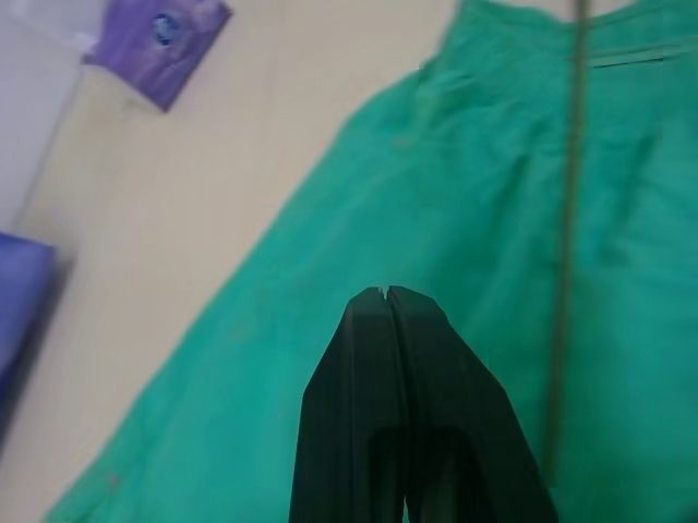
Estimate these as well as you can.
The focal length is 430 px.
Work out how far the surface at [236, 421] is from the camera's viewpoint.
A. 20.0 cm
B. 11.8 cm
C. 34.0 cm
A

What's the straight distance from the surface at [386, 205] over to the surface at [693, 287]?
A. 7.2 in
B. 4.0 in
B

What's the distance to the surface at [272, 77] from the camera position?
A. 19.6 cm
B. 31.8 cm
B

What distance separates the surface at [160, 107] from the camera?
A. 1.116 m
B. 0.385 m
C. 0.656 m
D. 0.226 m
B

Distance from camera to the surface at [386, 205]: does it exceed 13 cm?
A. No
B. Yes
B

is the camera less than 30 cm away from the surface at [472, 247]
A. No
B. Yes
B

